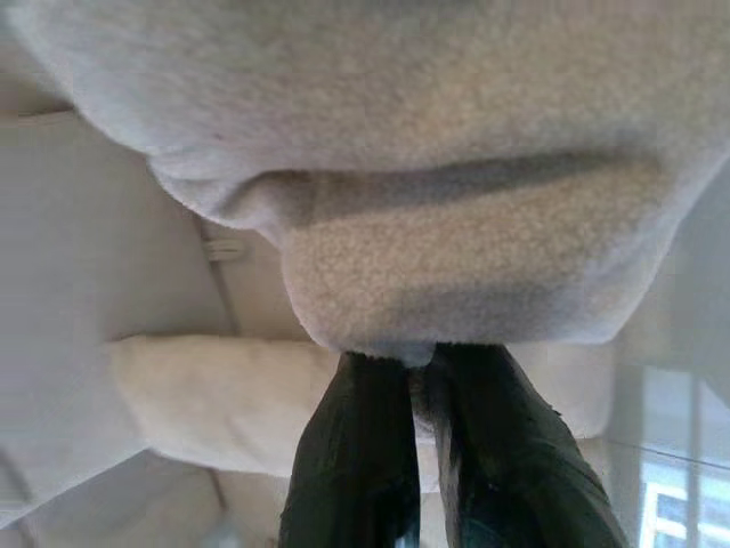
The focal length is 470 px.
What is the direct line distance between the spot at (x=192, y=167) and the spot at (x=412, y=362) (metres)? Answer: I'd say 0.042 m.
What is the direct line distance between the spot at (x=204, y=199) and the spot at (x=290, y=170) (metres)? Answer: I'd say 0.016 m.
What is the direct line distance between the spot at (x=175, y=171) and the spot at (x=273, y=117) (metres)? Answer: I'd say 0.021 m.
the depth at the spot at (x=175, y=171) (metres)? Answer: It's 0.068 m away.
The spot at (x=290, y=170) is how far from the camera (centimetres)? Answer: Approximately 6.5 cm.
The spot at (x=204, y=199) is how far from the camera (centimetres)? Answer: 7.1 cm from the camera.
